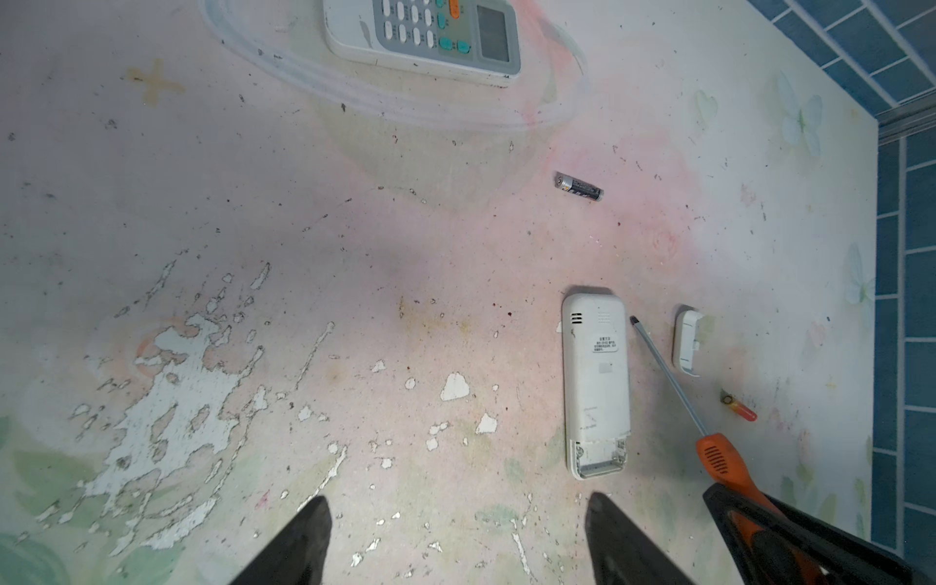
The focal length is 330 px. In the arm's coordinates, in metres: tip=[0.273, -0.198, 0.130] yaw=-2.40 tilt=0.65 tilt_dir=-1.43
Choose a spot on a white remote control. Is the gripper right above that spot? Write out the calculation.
White remote control: pixel (456, 39)
Spot straight below the gripper: (375, 417)
Error right in the image ≈ 0.048 m
Error up in the image ≈ 0.235 m
Image right, in the arm's axes = (cos(yaw), sin(yaw)) = (cos(-2.40), sin(-2.40)) = (-0.737, -0.675)
Image up, in the arm's axes = (-sin(yaw), cos(yaw)) = (0.675, -0.737)
Move = error right × image right + error up × image up = 0.048 × (-0.737, -0.675) + 0.235 × (0.675, -0.737) = (0.123, -0.206) m
Goal = tip + move = (0.273, -0.198) + (0.123, -0.206) = (0.396, -0.404) m
Distance to move = √(0.123² + (-0.206)²) = 0.240 m
Lined up (within 0.02 m)? 0.240 ≥ 0.02, so no
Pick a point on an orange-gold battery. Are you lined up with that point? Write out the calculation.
Orange-gold battery: pixel (729, 400)
Spot straight below the gripper: (375, 417)
Error right in the image ≈ 0.347 m
Error up in the image ≈ -0.014 m, ignoring height (the point only appears above the landing spot because of the viewpoint)
Image right, in the arm's axes = (cos(yaw), sin(yaw)) = (cos(-2.40), sin(-2.40)) = (-0.737, -0.675)
Image up, in the arm's axes = (-sin(yaw), cos(yaw)) = (0.675, -0.737)
Move = error right × image right + error up × image up = 0.347 × (-0.737, -0.675) + (-0.014) × (0.675, -0.737) = (-0.265, -0.224) m
Goal = tip + move = (0.273, -0.198) + (-0.265, -0.224) = (0.008, -0.422) m
Distance to move = √((-0.265)² + (-0.224)²) = 0.347 m
Lined up (within 0.02 m)? 0.347 ≥ 0.02, so no
